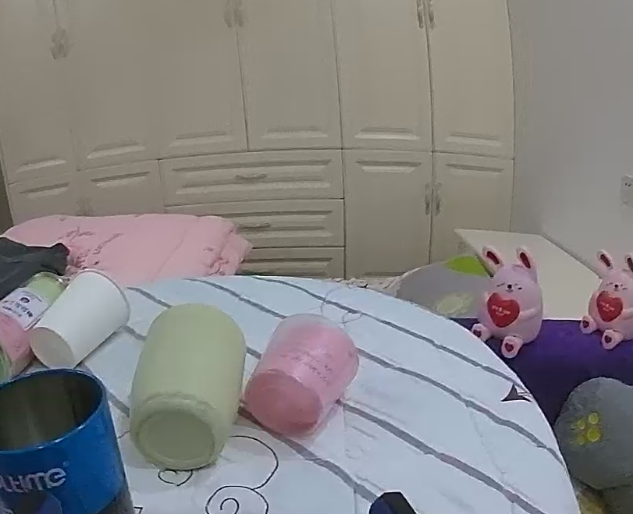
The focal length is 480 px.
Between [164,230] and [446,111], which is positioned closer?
[164,230]

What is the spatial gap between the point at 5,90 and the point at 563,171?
240.5 cm

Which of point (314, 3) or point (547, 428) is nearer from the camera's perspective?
point (547, 428)

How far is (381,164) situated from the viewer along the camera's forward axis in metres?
2.07

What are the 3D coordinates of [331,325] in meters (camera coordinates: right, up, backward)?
(0.011, -0.048, -0.342)

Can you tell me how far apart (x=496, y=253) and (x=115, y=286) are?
578 millimetres

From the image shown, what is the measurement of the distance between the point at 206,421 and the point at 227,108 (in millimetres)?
1895

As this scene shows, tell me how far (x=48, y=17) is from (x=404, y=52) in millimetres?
1554

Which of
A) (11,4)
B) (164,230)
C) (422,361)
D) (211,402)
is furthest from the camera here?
(11,4)

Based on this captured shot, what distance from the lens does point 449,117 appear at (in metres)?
2.02

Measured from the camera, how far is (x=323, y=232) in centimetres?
215.6

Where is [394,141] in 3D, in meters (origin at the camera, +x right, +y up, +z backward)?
(0.348, 0.508, -2.045)

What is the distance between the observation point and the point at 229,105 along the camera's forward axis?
197.6 cm

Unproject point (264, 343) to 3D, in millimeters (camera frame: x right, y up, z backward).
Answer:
(-47, -79, -435)

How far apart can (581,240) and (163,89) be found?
173.2 centimetres

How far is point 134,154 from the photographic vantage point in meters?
2.02

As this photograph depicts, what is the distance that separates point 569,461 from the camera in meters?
0.66

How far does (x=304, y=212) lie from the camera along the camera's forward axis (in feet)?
6.98

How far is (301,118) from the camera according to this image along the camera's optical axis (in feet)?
6.58

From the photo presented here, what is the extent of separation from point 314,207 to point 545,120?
1074 mm

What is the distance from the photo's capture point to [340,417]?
0.33 m

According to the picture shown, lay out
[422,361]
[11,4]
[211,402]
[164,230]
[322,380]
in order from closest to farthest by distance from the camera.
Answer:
[211,402] < [322,380] < [422,361] < [164,230] < [11,4]

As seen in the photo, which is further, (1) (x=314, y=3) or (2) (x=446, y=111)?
(2) (x=446, y=111)
